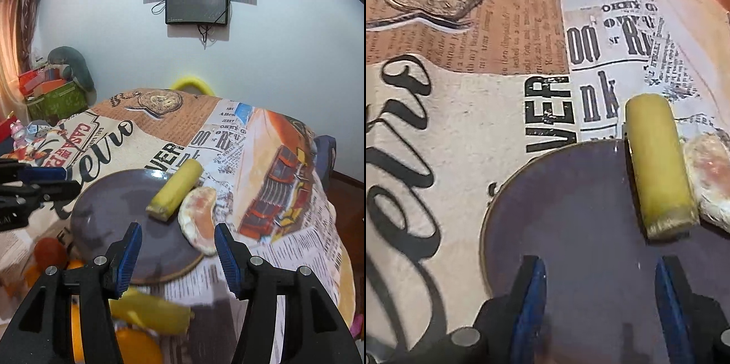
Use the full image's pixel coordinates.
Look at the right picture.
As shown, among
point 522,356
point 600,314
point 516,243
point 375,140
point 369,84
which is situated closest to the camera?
point 522,356

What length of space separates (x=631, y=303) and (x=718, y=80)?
9.39 inches

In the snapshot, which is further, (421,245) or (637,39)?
(637,39)

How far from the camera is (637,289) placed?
0.704 feet

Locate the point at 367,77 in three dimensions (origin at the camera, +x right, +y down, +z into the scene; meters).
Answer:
(-0.168, -0.092, 0.311)

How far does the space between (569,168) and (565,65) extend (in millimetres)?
140

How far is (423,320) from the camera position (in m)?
0.202

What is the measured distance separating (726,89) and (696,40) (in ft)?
0.233

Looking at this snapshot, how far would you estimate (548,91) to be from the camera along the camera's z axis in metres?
0.334

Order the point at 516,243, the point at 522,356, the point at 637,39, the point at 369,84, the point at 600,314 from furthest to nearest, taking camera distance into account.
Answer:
the point at 637,39
the point at 369,84
the point at 516,243
the point at 600,314
the point at 522,356

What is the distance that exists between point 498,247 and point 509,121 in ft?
0.423

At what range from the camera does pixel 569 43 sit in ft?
1.220

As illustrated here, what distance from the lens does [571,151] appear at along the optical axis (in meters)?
0.269

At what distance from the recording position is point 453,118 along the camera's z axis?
0.306m

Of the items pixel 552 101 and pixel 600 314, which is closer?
pixel 600 314

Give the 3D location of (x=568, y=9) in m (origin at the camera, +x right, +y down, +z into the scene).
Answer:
(0.019, -0.198, 0.403)

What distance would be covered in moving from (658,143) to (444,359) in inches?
8.24

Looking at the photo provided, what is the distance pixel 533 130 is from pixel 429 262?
137 millimetres

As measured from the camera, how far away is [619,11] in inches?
15.14

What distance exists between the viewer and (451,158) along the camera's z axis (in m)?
0.283

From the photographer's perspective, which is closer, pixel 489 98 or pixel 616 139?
pixel 616 139

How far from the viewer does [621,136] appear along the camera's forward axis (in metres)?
0.303

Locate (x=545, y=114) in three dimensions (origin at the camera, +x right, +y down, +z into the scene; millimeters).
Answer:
(-3, -57, 317)
